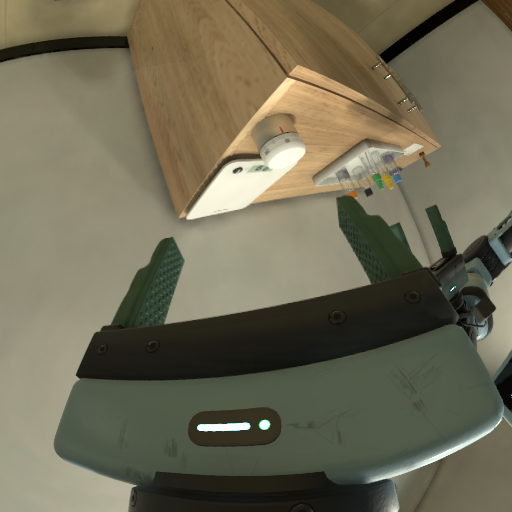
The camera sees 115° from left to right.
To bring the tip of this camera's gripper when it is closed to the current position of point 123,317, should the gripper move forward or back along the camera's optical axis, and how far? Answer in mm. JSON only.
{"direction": "back", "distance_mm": 54}

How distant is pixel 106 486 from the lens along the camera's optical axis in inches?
11.50

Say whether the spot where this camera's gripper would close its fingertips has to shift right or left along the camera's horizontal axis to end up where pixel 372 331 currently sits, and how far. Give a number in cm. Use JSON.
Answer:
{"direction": "right", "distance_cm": 2.7}

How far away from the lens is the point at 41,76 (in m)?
0.426

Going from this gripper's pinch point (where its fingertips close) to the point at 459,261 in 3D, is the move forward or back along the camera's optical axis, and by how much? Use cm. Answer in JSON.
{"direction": "forward", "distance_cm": 14.2}

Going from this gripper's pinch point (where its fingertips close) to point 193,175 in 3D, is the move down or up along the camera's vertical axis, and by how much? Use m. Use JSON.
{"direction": "up", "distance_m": 0.136}

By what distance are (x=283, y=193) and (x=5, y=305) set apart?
737 millimetres

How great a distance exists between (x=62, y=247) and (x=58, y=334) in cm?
17.1

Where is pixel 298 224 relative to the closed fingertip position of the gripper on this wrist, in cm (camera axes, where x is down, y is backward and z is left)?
(-8.3, -63.0, -13.3)

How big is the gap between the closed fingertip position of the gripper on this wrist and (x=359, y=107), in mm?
353

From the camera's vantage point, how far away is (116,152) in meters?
0.522

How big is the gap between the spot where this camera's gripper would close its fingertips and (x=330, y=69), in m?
0.296

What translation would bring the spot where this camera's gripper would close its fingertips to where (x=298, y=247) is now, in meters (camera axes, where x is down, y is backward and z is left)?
(-0.010, -0.600, -0.127)

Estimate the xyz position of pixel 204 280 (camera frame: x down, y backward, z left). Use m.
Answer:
(0.055, -0.561, 0.116)

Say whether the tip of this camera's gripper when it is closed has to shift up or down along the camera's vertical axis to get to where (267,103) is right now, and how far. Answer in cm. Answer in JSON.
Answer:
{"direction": "up", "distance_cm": 17.3}

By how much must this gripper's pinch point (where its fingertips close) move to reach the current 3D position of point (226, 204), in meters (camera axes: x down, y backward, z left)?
(-0.098, -0.396, 0.064)

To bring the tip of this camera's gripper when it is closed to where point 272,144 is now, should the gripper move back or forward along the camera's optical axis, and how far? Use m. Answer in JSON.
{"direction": "forward", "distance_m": 0.152}

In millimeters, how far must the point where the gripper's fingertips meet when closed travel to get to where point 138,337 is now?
99

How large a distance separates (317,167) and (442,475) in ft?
6.416

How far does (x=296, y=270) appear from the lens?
72.0cm
